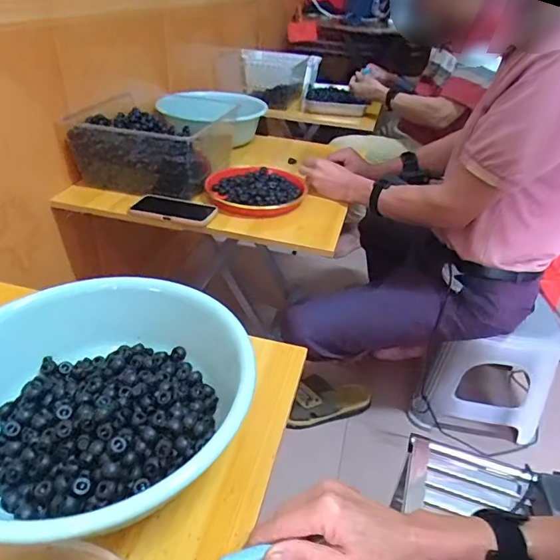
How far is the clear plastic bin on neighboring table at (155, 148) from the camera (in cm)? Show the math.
Endpoints: (61, 122), (231, 151)
Actual size ~ 38.4 cm
Apparent size = sqrt((231 - 61)**2 + (151 - 122)**2) = 172 px
Focal length ~ 440 px
Distance = focal length * actual size / apparent size = 440 * 38.4 / 172 = 98.2 cm
